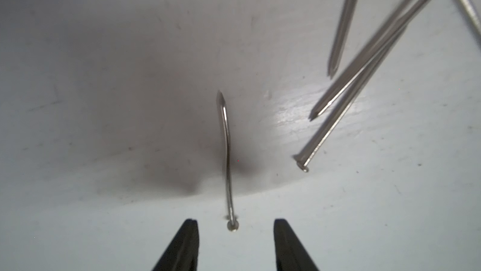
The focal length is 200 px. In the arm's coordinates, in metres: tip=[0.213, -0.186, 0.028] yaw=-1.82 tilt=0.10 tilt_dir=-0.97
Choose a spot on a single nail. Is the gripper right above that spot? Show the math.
Single nail: at (227, 155)
Going straight down, the gripper lands at: (236, 196)
Gap right in the image ≈ -0.004 m
Gap up in the image ≈ 0.026 m
Image right, in the arm's axes = (cos(yaw), sin(yaw)) = (cos(-1.82), sin(-1.82)) = (-0.247, -0.969)
Image up, in the arm's axes = (-sin(yaw), cos(yaw)) = (0.969, -0.247)
Move = gap right * image right + gap up * image up = -0.004 * (-0.247, -0.969) + 0.026 * (0.969, -0.247) = (0.026, -0.003) m
Target = tip + move = (0.213, -0.186) + (0.026, -0.003) = (0.239, -0.189) m
Length of the move = sqrt(0.026^2 + (-0.003)^2) = 0.026 m
Lined up (within 0.02 m)? 0.026 >= 0.02, so no
